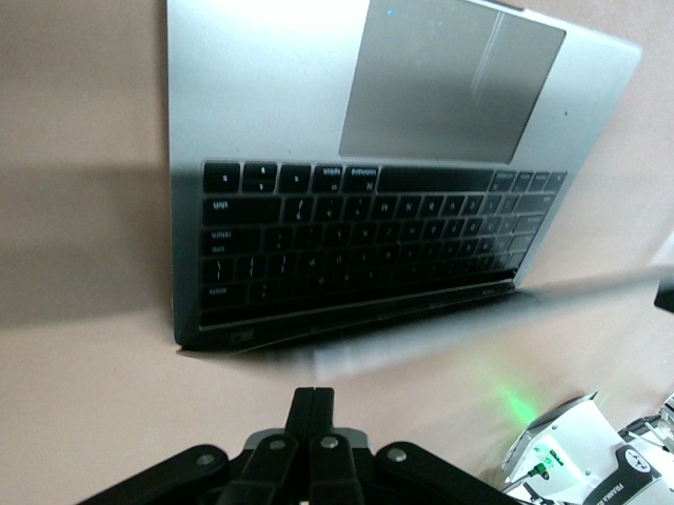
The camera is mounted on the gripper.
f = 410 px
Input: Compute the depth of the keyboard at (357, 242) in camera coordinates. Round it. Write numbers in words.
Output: Twenty-six centimetres.
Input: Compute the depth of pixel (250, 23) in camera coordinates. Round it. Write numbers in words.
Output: Seventeen centimetres.
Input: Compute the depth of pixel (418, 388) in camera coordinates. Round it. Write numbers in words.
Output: Forty-three centimetres.
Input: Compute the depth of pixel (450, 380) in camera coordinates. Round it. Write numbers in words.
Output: Forty-five centimetres.
